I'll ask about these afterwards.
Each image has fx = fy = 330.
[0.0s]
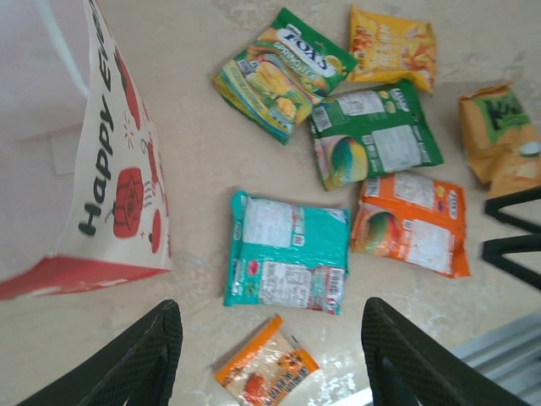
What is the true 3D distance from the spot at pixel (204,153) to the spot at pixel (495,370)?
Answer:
Approximately 49.2 cm.
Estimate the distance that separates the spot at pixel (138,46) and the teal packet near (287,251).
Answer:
Approximately 32.9 cm.
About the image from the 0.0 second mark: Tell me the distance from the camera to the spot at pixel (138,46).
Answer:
Approximately 43.0 cm.
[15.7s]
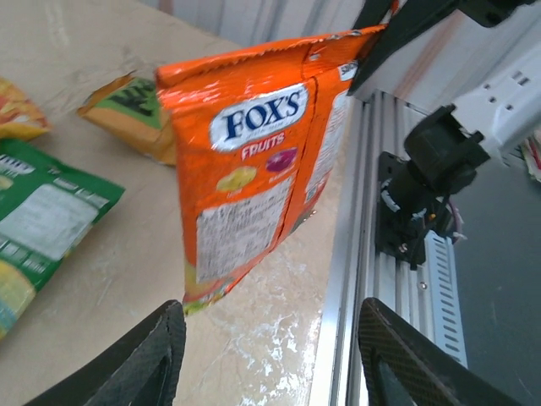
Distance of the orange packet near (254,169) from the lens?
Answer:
Approximately 12.9 cm.
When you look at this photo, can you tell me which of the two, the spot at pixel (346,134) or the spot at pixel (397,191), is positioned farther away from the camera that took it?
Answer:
The spot at pixel (346,134).
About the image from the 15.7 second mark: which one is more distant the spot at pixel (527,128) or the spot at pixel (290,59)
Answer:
The spot at pixel (527,128).
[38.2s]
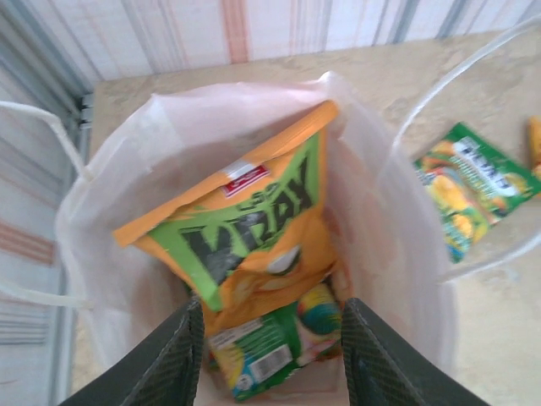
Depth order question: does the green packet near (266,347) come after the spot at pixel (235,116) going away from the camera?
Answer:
Yep.
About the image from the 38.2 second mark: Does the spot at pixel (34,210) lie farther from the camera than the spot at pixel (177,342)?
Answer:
Yep.
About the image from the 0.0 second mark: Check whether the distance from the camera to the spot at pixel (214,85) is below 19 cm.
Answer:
Nope.
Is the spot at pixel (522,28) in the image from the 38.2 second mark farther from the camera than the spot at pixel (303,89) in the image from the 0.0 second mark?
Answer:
Yep.
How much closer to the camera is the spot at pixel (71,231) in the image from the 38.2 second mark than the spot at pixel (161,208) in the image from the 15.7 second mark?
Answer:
18.7 cm.
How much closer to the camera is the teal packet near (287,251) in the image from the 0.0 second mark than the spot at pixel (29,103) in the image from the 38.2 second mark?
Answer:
8.2 cm.
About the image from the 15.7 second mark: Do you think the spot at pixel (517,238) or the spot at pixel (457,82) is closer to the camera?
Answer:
The spot at pixel (517,238).
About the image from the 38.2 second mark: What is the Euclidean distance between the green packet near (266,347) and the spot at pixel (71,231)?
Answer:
Approximately 18.8 cm.
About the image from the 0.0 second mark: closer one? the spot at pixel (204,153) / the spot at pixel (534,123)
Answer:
The spot at pixel (204,153).
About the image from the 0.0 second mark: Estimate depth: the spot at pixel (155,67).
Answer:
Approximately 42.9 cm.
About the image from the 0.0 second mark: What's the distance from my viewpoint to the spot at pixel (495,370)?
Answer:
Approximately 44.8 cm.
